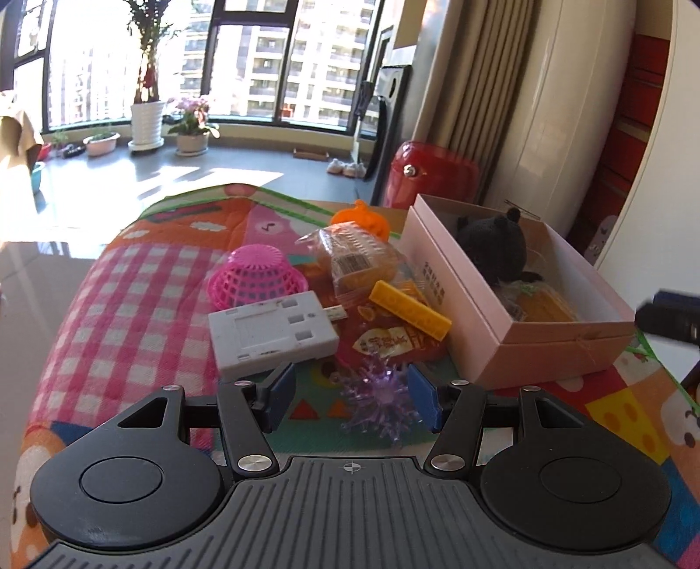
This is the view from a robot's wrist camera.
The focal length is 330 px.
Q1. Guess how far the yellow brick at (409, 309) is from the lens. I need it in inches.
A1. 9.4in

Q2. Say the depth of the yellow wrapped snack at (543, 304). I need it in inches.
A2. 11.0in

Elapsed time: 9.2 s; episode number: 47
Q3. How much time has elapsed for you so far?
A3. 9.2 seconds

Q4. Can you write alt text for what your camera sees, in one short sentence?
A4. A gripper faces a colourful patterned cloth holding a box and assorted small items in a sunlit room.

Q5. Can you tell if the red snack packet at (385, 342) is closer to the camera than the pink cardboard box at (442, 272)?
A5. yes

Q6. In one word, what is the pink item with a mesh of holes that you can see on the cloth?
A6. Basket

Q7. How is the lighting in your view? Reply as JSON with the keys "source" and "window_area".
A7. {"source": "daylight", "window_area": "very bright"}

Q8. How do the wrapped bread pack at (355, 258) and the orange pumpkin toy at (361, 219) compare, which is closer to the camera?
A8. the wrapped bread pack

